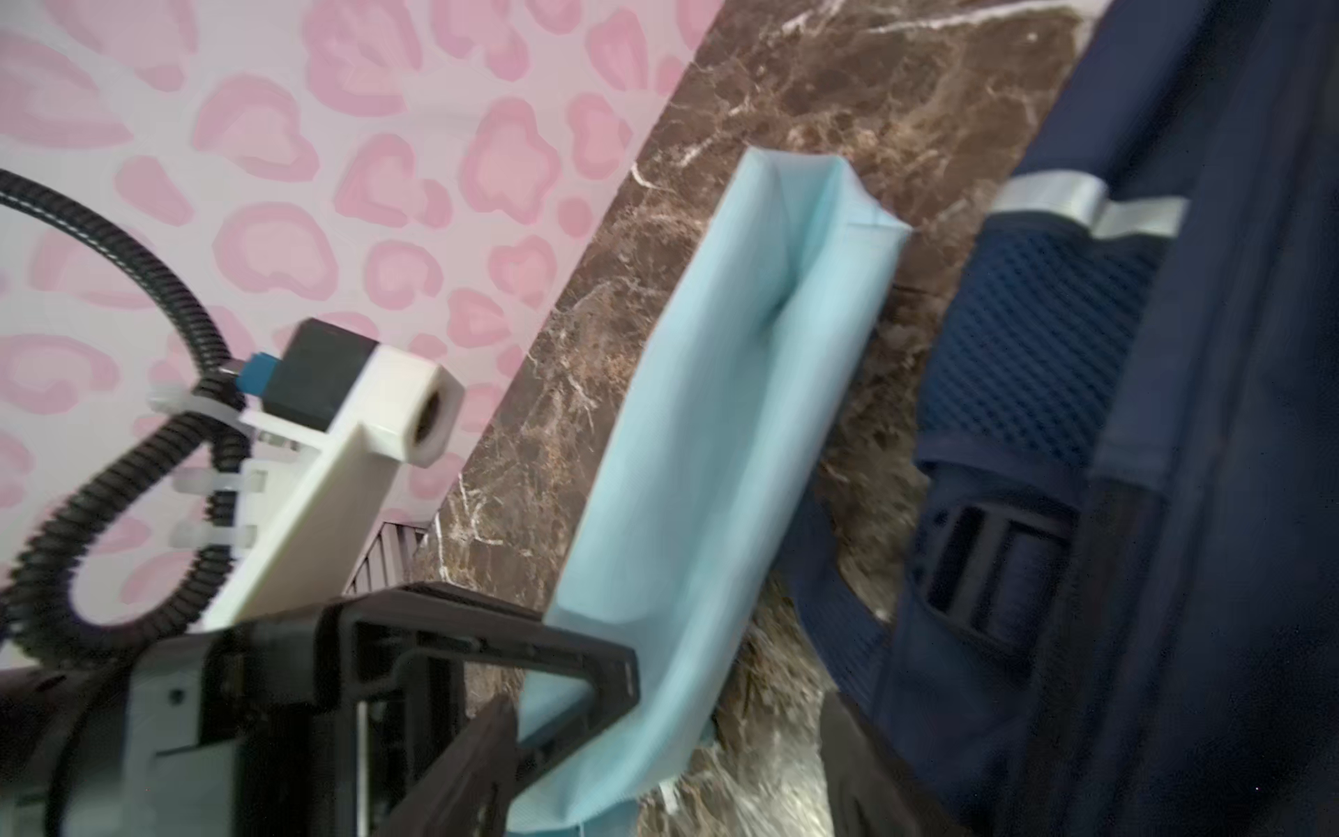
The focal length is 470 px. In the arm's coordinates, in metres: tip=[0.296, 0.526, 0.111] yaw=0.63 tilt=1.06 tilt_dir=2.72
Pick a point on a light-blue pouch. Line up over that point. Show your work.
Light-blue pouch: at (699, 390)
Where the gripper would land: (837, 662)
Gap right in the image ~ -0.003 m
Gap up in the image ~ 0.070 m
Image right, in the arm's axes = (cos(yaw), sin(yaw)) = (cos(0.63), sin(0.63)) = (0.808, 0.589)
Image up, in the arm's axes = (-sin(yaw), cos(yaw)) = (-0.589, 0.808)
Move = gap right * image right + gap up * image up = -0.003 * (0.808, 0.589) + 0.070 * (-0.589, 0.808) = (-0.044, 0.055) m
New position = tip + move = (0.296, 0.526) + (-0.044, 0.055) = (0.252, 0.581) m
Length of the move = sqrt((-0.044)**2 + 0.055**2) = 0.070 m
Lined up before moving (within 0.02 m)? 0.070 >= 0.02, so no
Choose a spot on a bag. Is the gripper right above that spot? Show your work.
Bag: at (1099, 678)
Where the gripper would land: (837, 662)
Gap right in the image ~ 0.067 m
Gap up in the image ~ 0.002 m
Image right, in the arm's axes = (cos(yaw), sin(yaw)) = (cos(0.63), sin(0.63)) = (0.808, 0.589)
Image up, in the arm's axes = (-sin(yaw), cos(yaw)) = (-0.589, 0.808)
Move = gap right * image right + gap up * image up = 0.067 * (0.808, 0.589) + 0.002 * (-0.589, 0.808) = (0.053, 0.041) m
New position = tip + move = (0.296, 0.526) + (0.053, 0.041) = (0.349, 0.567) m
Length of the move = sqrt(0.053**2 + 0.041**2) = 0.067 m
Lined up (within 0.02 m)? 0.067 >= 0.02, so no
